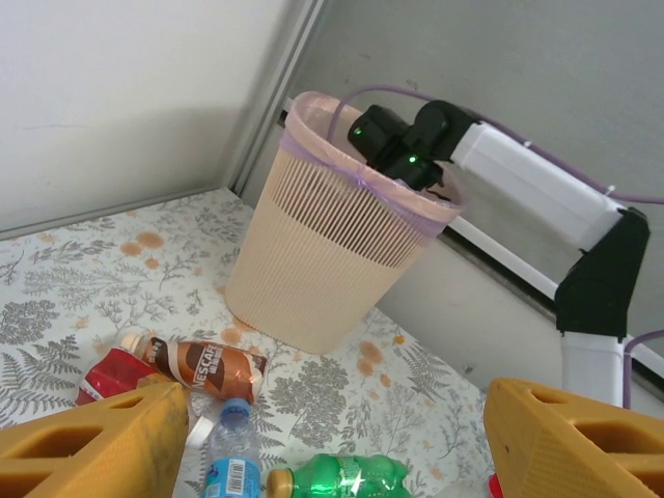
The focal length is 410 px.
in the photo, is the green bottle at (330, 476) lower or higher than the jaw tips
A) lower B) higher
A) lower
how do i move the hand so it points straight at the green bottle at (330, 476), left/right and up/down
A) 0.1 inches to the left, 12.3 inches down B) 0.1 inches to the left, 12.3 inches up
A) 0.1 inches to the left, 12.3 inches down
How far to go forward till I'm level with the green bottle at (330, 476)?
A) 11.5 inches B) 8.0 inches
B) 8.0 inches
